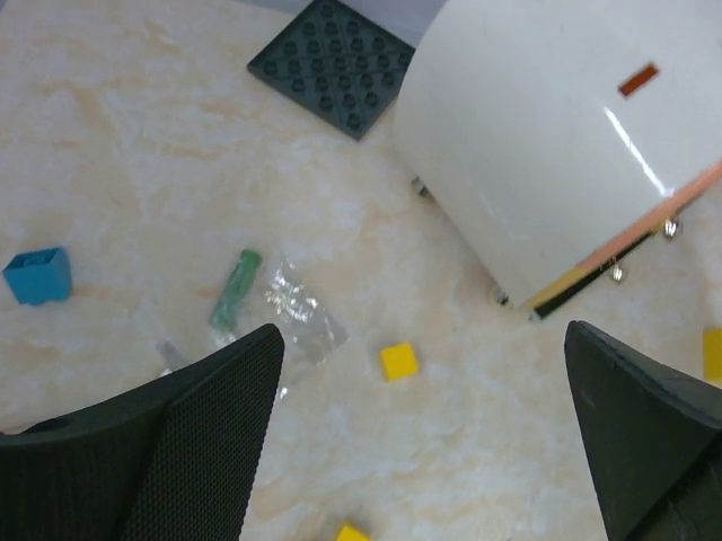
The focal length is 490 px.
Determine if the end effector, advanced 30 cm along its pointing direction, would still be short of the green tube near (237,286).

no

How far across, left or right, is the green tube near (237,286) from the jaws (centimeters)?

15.1 cm left

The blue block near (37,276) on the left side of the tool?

yes

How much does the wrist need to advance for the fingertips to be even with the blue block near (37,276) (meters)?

0.143 m

